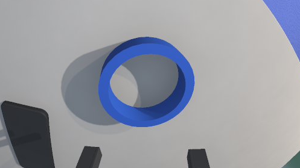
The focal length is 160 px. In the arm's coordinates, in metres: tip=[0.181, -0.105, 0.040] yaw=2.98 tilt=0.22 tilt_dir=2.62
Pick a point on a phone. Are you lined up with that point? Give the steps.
Phone: pixel (29, 136)
Going straight down, the gripper lands at: (133, 92)
Offset right in the picture ≈ -0.155 m
Offset up in the picture ≈ -0.045 m
Picture right, in the arm's axes = (cos(yaw), sin(yaw)) = (cos(2.98), sin(2.98)) = (-0.987, 0.161)
Picture up, in the arm's axes = (-sin(yaw), cos(yaw)) = (-0.161, -0.987)
Move = offset right * picture right + offset up * picture up = -0.155 * (-0.987, 0.161) + (-0.045) * (-0.161, -0.987) = (0.160, 0.019) m
Target = tip + move = (0.181, -0.105) + (0.160, 0.019) = (0.341, -0.086) m
Distance to move = sqrt(0.160^2 + 0.019^2) = 0.161 m
Lined up (within 0.02 m)? 0.161 >= 0.02, so no
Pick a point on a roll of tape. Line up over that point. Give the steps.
Roll of tape: pixel (155, 111)
Going straight down, the gripper lands at: (133, 92)
Offset right in the picture ≈ 0.023 m
Offset up in the picture ≈ -0.023 m
Picture right, in the arm's axes = (cos(yaw), sin(yaw)) = (cos(2.98), sin(2.98)) = (-0.987, 0.161)
Picture up, in the arm's axes = (-sin(yaw), cos(yaw)) = (-0.161, -0.987)
Move = offset right * picture right + offset up * picture up = 0.023 * (-0.987, 0.161) + (-0.023) * (-0.161, -0.987) = (-0.019, 0.026) m
Target = tip + move = (0.181, -0.105) + (-0.019, 0.026) = (0.162, -0.079) m
Distance to move = sqrt((-0.019)^2 + 0.026^2) = 0.032 m
Lined up to begin with (within 0.02 m)? 0.032 >= 0.02, so no
